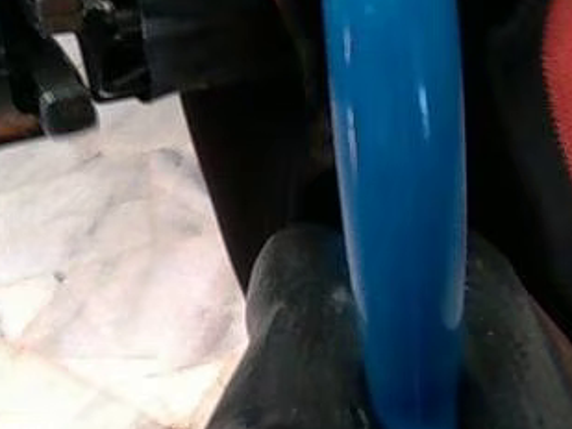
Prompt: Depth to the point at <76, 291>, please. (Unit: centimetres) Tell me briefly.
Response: 131.9 cm, roughly.

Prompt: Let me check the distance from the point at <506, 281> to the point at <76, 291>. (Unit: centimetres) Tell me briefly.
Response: About 131.2 cm, straight-line.

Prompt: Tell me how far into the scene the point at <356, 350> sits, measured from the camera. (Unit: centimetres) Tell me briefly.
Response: It's roughly 6.4 cm from the lens.

